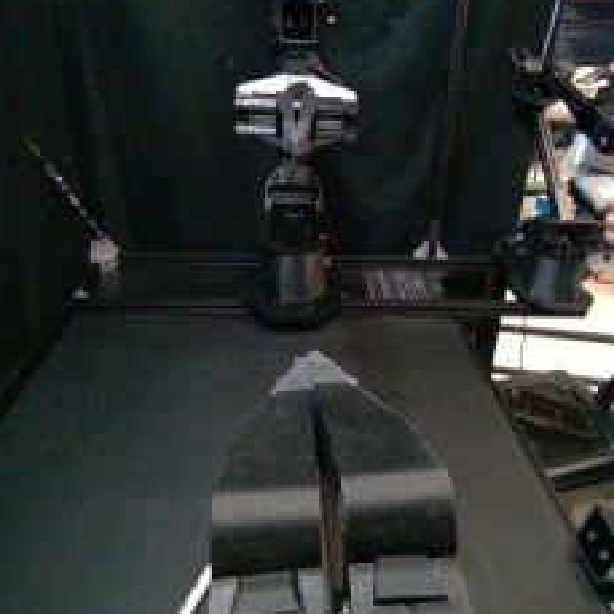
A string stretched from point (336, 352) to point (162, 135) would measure 51.8 centimetres.
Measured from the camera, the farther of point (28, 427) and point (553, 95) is point (553, 95).
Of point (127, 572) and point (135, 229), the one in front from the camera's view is point (127, 572).
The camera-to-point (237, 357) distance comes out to 69.2 centimetres.
